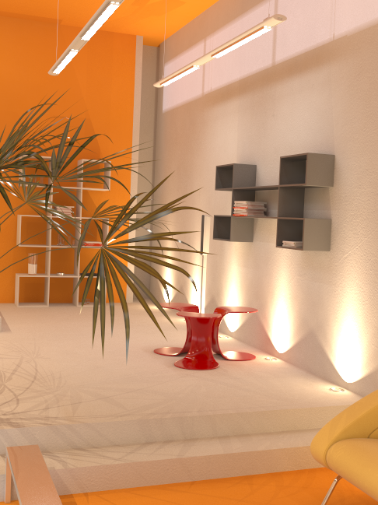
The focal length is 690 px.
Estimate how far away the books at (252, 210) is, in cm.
679.2
